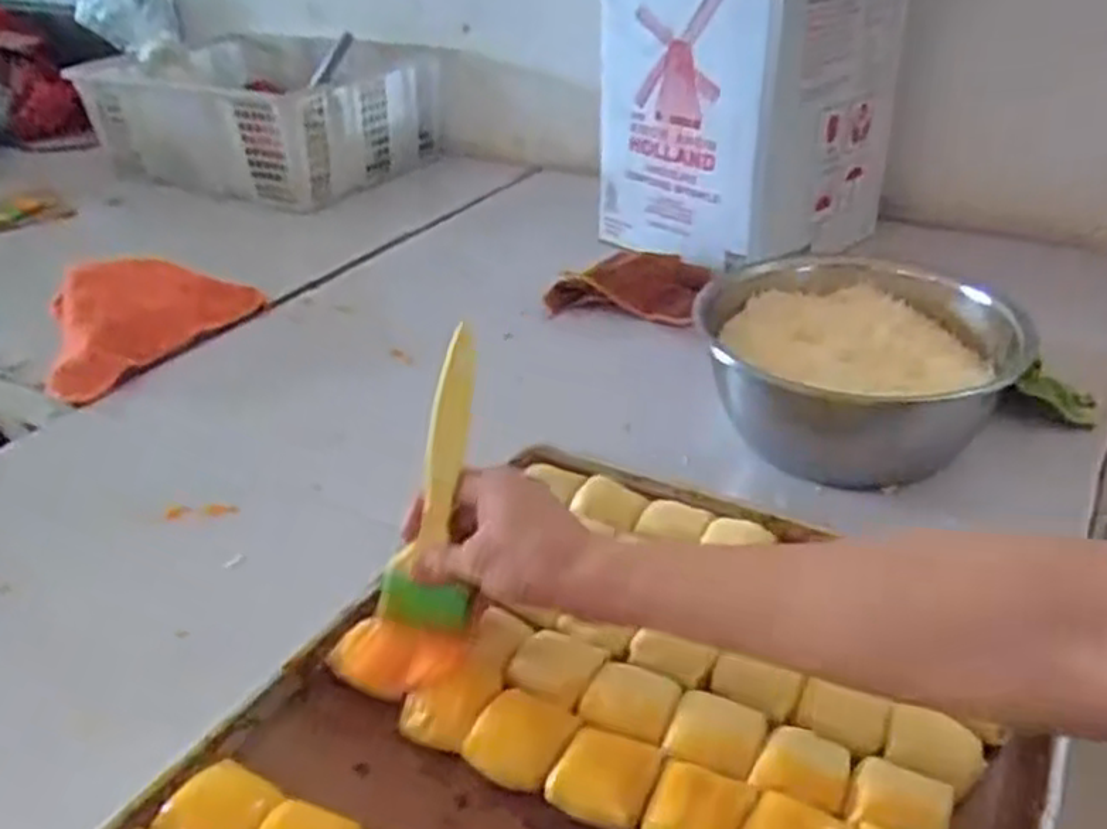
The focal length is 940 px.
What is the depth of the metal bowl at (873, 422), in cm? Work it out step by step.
Endpoints: (707, 351), (1039, 351)
Actual size ≈ 26.7 cm
Apparent size = 1039 − 707 = 332 px
Depth = focal length × actual size / apparent size = 940 × 26.7 / 332 = 75.6 cm
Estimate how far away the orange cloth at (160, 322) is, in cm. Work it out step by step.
Endpoints: (50, 396), (251, 286)
Actual size ≈ 23.0 cm
Apparent size = √((251 − 50)² + (396 − 286)²) = 229 px
Depth = focal length × actual size / apparent size = 940 × 23.0 / 229 = 94.4 cm
